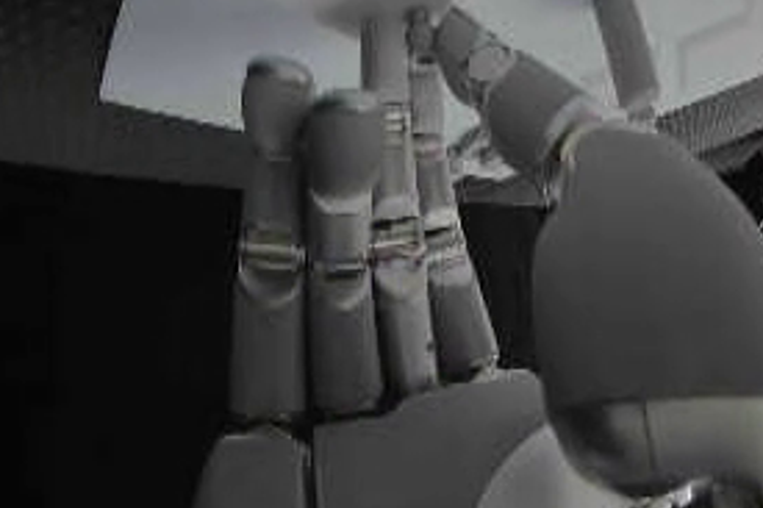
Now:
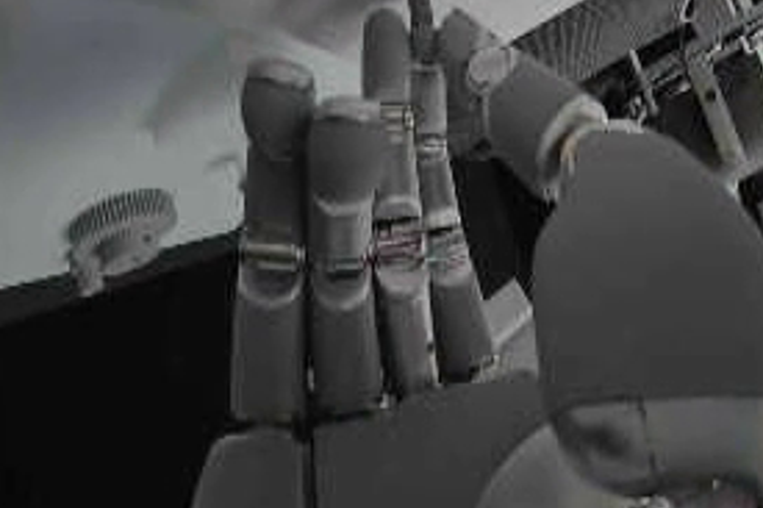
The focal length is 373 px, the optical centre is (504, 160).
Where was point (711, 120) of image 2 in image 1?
out of view
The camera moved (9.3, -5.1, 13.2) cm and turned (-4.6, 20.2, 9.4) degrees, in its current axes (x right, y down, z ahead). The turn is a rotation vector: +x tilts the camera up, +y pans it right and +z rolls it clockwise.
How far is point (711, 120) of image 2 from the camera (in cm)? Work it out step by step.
Match in image 1: out of view, so can't triangulate
Depth by eye ≈ 113.3 cm
